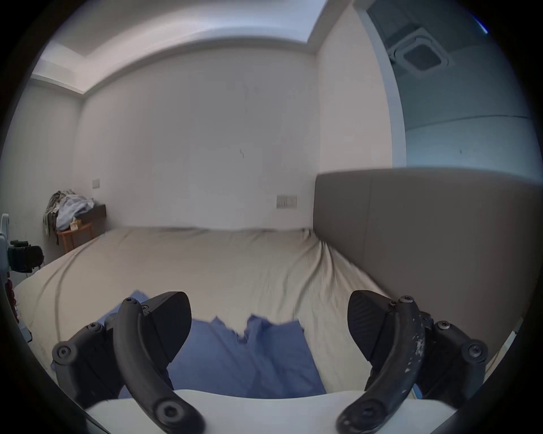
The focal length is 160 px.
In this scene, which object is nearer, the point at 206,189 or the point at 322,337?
the point at 322,337

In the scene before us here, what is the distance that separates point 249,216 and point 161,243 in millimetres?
749

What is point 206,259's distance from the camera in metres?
0.81

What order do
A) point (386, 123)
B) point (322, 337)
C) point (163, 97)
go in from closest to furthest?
point (322, 337) < point (386, 123) < point (163, 97)

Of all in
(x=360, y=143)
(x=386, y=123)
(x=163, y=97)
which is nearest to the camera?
(x=386, y=123)

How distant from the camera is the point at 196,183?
126.0 centimetres

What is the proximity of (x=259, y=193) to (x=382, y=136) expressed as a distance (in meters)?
1.01

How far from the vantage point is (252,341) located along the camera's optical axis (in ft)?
1.10

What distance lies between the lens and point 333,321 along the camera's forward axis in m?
0.42

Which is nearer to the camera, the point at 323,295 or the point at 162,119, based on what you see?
the point at 323,295

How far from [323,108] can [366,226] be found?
111.4 centimetres

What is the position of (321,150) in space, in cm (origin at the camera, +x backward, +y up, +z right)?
(-128.3, 59.1, 43.7)

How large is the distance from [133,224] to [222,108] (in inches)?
55.83

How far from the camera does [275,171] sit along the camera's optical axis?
1.32 meters

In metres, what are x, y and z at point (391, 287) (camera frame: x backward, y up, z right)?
(-0.470, -0.272, 0.465)

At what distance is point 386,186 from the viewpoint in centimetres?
52.3

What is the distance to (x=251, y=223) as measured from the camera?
4.556ft

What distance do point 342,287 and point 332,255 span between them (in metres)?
0.32

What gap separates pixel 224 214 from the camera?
134.4 centimetres

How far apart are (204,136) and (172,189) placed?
54.8 cm

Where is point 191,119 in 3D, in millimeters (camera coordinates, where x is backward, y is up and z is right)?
(-1130, 870, -707)

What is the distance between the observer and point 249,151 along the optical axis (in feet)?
4.12
